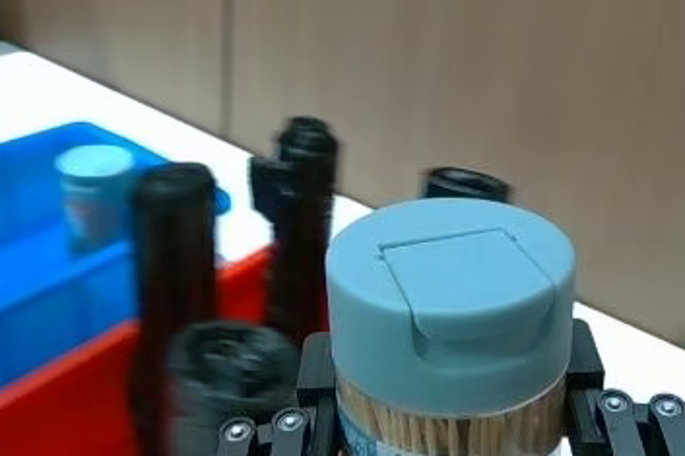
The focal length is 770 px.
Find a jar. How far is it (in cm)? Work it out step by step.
Location: (453, 290)
Edges: (335, 368), (569, 349)
Size in pixels = sqrt((569 - 335)**2 + (368 - 349)**2) = 235 px
True size ~ 4.2 cm
Depth = focal length * true size / size in pixels = 770 * 4.2 / 235 = 13.8 cm
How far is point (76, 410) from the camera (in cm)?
37.6
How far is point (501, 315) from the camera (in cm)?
12.2
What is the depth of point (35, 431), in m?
0.36
